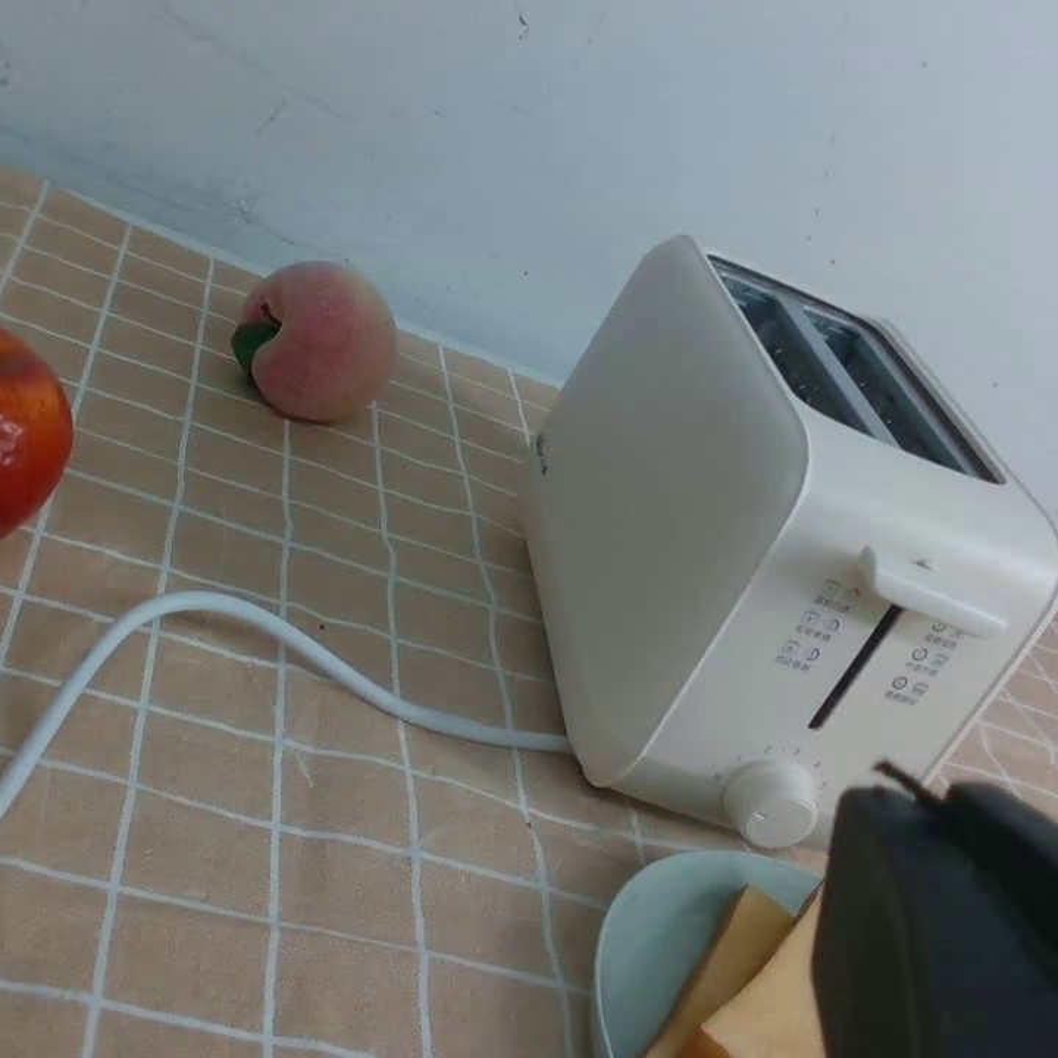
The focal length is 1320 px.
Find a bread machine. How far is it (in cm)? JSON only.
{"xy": [753, 588], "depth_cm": 41.8}
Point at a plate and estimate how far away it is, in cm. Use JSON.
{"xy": [657, 932], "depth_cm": 44.3}
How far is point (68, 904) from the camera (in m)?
0.37
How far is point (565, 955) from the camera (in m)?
0.44
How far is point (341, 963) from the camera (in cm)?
40.1
